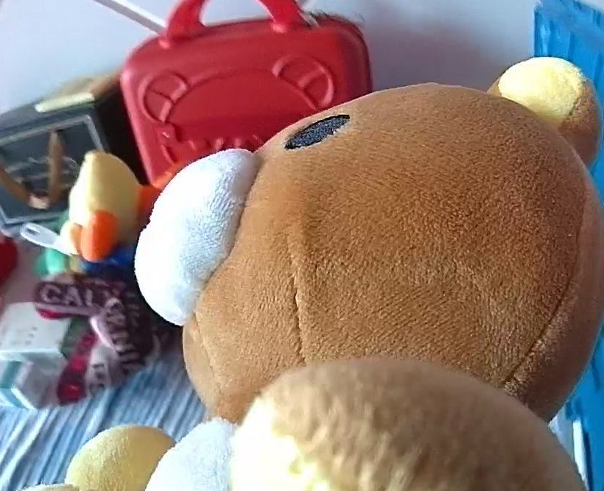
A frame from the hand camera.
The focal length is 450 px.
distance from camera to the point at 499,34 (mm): 583
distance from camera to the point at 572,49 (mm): 283
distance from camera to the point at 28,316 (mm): 445
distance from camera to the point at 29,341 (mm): 418
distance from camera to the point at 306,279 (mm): 74
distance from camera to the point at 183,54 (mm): 483
